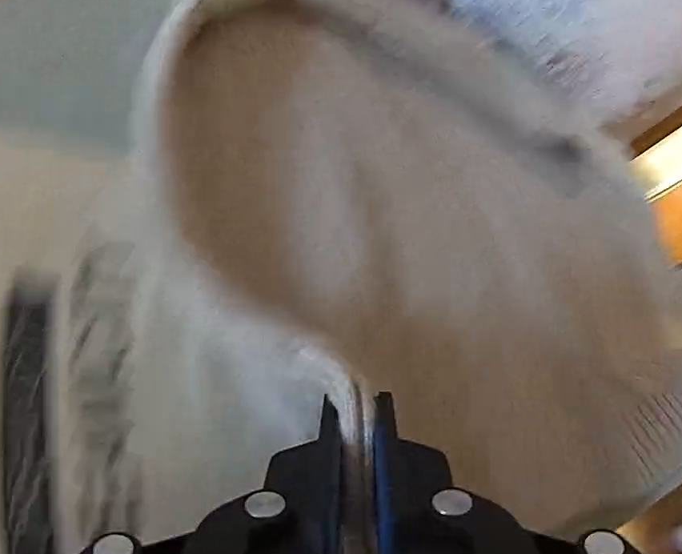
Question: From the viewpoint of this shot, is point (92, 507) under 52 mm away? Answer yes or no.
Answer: No.

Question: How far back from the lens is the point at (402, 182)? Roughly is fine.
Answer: Around 222 mm.

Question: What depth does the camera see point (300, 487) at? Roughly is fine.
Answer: Around 84 mm.

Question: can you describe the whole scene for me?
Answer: a black two-fingered gripper at the bottom is pinching the edge of a beige or cream piece of fabric, which hangs open and fills most of the view. on the left there's a pale surface with dark grey streaky bands, and at the top right there's a mottled bluish-white patch. a bit of bright orange and yellow shows at the right edge.

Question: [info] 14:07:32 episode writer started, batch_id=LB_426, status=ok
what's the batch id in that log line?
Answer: the batch id is LB_426.

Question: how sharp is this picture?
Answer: it's pretty soft, with a lot of blur on the fabric and the background.

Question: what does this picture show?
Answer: a black gripper holding a pale beige piece of cloth by its edge, up close to the camera.

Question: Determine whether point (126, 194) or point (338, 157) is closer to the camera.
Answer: Point (126, 194).

